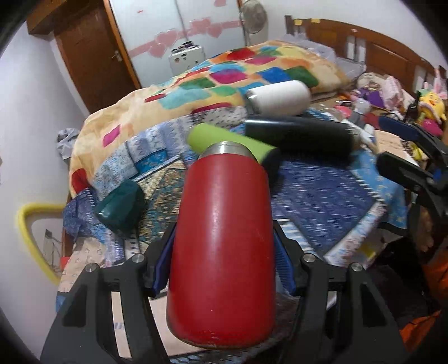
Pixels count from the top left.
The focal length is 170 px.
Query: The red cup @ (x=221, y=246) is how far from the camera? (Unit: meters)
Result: 0.075 meters, roughly.
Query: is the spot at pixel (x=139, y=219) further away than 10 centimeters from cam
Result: Yes
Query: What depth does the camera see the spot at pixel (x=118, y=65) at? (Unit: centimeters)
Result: Around 167.1 centimeters.
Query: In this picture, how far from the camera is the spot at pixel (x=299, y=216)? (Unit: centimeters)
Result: It's about 21.1 centimeters away.
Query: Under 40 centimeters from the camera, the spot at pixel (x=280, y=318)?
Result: Yes
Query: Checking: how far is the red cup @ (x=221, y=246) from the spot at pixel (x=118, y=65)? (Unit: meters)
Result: My estimate is 2.731 meters.
